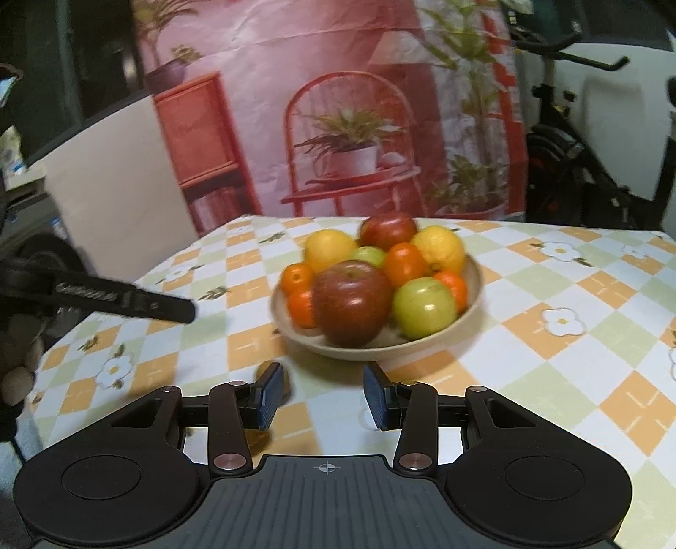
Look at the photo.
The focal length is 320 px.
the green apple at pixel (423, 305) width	4.2 centimeters
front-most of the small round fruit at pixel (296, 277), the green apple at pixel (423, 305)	The green apple
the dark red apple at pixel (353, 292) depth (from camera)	21.6 centimeters
